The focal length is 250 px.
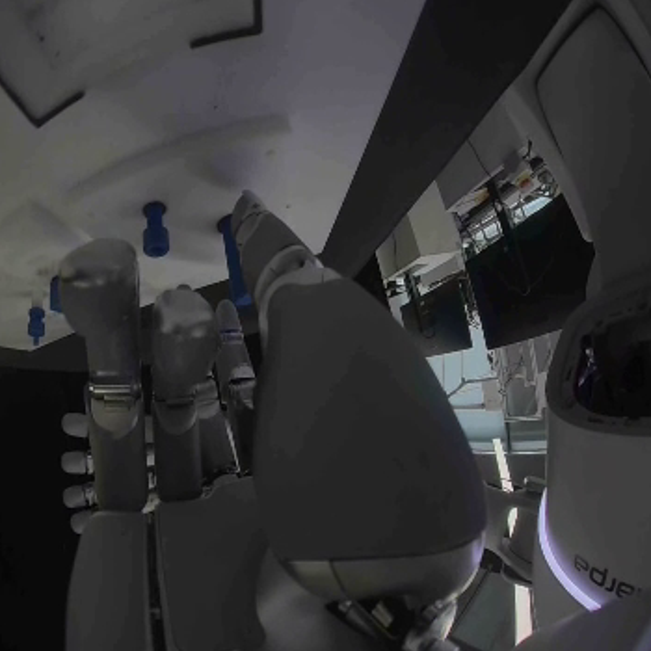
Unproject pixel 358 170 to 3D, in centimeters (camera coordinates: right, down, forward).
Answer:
(2.4, -8.4, 16.0)

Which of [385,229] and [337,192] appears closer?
[337,192]

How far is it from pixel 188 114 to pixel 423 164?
0.17 metres

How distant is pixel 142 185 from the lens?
0.08 metres

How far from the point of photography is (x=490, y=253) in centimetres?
105.0

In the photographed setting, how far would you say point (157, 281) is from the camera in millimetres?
172

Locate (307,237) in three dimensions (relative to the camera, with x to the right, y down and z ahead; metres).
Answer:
(-0.015, -0.063, 0.217)

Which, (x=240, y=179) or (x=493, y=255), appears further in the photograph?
(x=493, y=255)

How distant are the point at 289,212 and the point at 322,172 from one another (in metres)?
0.04

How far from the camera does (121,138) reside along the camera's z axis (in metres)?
0.07

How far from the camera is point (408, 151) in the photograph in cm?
15.6

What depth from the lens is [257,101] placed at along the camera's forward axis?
83mm

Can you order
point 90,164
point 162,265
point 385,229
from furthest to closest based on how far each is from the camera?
point 385,229
point 162,265
point 90,164

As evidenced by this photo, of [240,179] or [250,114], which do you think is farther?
[240,179]

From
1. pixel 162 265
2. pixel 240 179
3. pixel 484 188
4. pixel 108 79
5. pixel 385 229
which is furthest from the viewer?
pixel 484 188

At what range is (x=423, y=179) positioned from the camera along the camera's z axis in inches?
7.87

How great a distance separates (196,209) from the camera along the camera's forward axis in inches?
4.61

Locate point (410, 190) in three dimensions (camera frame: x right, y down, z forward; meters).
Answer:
(0.079, -0.097, 0.212)

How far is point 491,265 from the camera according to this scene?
105.2 centimetres

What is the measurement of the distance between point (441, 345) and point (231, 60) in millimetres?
1808

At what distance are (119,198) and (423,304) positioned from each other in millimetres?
1858

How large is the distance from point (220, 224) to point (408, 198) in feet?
0.57

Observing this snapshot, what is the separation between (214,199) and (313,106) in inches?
2.49
